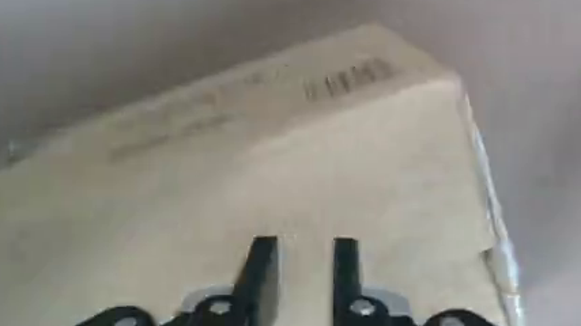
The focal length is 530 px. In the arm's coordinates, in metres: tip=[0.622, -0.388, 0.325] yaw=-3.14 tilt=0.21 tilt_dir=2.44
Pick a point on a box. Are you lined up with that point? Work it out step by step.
Box: at (306, 156)
Where the gripper would land: (284, 125)
Gap right in the picture ≈ 0.011 m
Gap up in the picture ≈ -0.014 m
Picture right, in the arm's axes = (cos(yaw), sin(yaw)) = (cos(-3.14), sin(-3.14)) = (-1.000, -0.002)
Picture up, in the arm's axes = (-sin(yaw), cos(yaw)) = (0.002, -1.000)
Move = gap right * picture right + gap up * picture up = 0.011 * (-1.000, -0.002) + (-0.014) * (0.002, -1.000) = (-0.011, 0.014) m
Target = tip + move = (0.622, -0.388) + (-0.011, 0.014) = (0.611, -0.374) m
Length of the move = sqrt((-0.011)^2 + 0.014^2) = 0.018 m
Lined up (within 0.02 m)? 0.018 < 0.02, so yes
